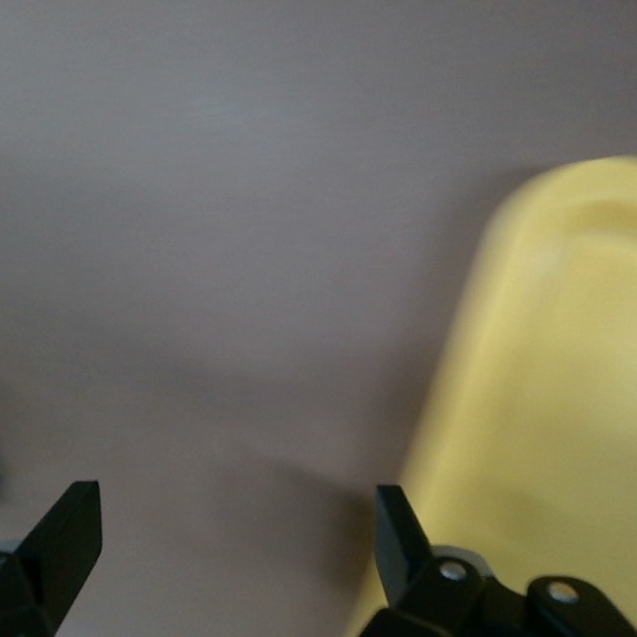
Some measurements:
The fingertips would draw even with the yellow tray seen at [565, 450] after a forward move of 59 millimetres.
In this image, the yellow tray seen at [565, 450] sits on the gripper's right.
